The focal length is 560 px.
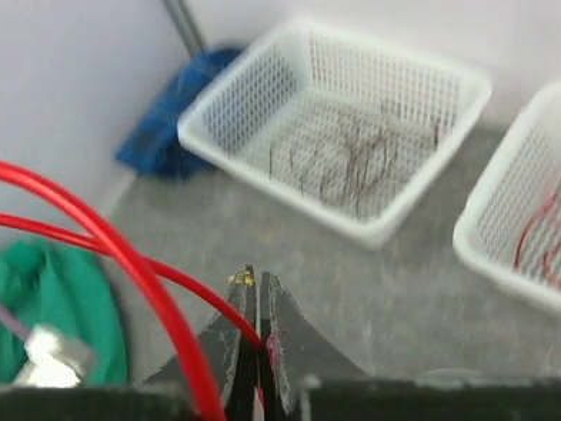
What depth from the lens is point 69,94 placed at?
819mm

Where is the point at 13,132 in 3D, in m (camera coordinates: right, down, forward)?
(-0.372, -0.109, 0.764)

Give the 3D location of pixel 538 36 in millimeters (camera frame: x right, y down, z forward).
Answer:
(298, -201, 646)

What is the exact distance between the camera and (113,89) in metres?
0.881

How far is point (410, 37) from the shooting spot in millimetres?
747

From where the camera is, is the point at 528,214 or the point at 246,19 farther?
the point at 246,19

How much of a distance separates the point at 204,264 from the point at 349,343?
229 mm

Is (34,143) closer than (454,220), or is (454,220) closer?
(454,220)

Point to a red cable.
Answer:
(27, 180)

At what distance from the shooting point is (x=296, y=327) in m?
0.103

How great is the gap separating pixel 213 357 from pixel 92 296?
0.682 meters

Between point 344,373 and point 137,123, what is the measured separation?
909 millimetres

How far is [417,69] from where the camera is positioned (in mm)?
723

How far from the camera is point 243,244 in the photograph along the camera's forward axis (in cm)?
75.2

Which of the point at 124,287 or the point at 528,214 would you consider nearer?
the point at 528,214

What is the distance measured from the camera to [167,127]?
0.817 metres

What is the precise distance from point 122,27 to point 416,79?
458 millimetres

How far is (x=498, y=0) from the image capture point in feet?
2.089
